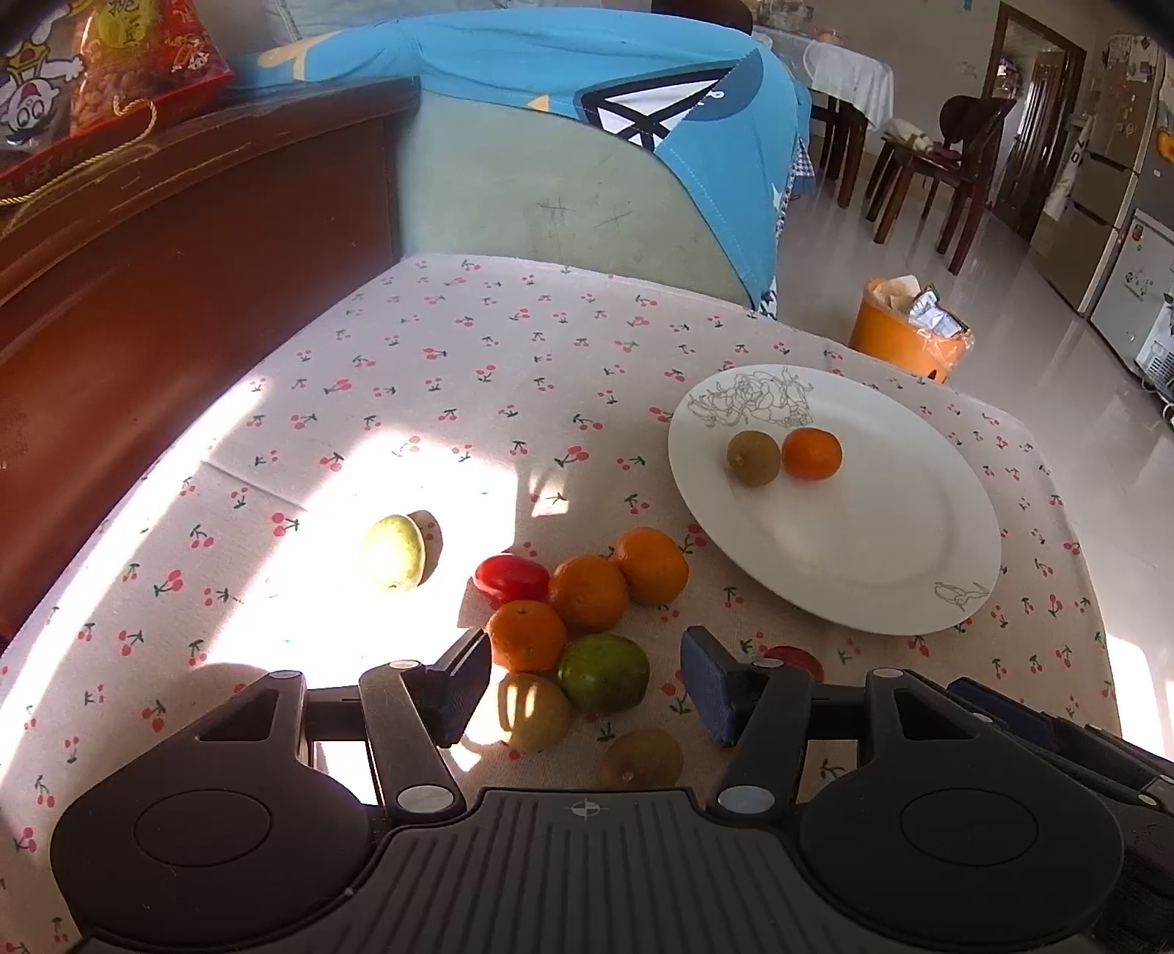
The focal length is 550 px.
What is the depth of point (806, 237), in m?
1.627
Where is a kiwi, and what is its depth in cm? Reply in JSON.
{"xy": [752, 455], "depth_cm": 27.2}
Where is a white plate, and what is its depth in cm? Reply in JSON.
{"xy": [894, 548], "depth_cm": 25.9}
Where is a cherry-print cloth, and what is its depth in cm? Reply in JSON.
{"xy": [499, 402], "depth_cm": 31.5}
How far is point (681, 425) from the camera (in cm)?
29.4
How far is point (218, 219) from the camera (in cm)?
24.1
